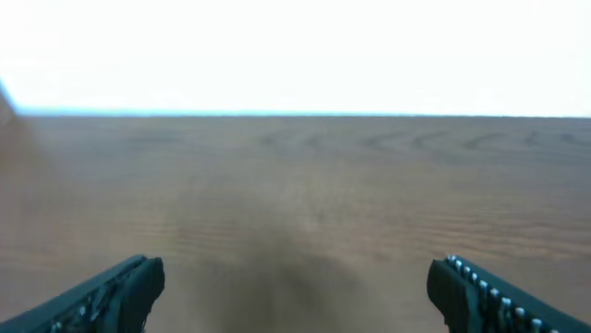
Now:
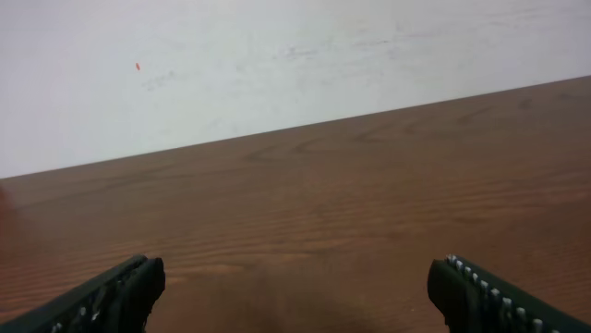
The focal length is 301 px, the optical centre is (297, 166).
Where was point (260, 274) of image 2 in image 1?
[264, 270]
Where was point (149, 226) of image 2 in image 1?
[169, 200]
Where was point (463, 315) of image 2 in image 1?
on the gripper
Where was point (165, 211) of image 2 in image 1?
[184, 187]
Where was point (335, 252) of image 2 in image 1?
[328, 263]
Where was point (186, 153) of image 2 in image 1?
[205, 122]
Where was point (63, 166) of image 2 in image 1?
[85, 111]
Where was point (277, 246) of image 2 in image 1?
[280, 246]
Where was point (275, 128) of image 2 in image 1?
[292, 112]
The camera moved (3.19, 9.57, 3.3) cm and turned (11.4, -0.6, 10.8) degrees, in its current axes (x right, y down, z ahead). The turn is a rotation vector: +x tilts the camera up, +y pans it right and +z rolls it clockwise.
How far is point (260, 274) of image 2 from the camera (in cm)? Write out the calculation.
Match in image 1: (264, 270)
Lens distortion: small
Without the rotation = (264, 270) rotated by (-11.4, 0.6, -10.8) degrees = (292, 347)
Parallax in y = 347 - 274 = 73 px
Pixels from centre = 347 - 166 = 181 px
Depth = (focal length * move down - pixels from centre * move ahead) / parallax = (301 * 9.57 - 181 * 3.3) / 73 = (2880.57 - 597.3) / 73 = 2283.27 / 73 = 31.3 cm
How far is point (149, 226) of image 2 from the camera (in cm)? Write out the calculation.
Match in image 1: (169, 200)
Lens distortion: small
Without the rotation = (169, 200) rotated by (-11.4, 0.6, -10.8) degrees = (181, 287)
Parallax in y = 287 - 226 = 61 px
Pixels from centre = 287 - 166 = 121 px
Depth = (focal length * move down - pixels from centre * move ahead) / parallax = (301 * 9.57 - 121 * 3.3) / 61 = (2880.57 - 399.3) / 61 = 2481.27 / 61 = 40.7 cm
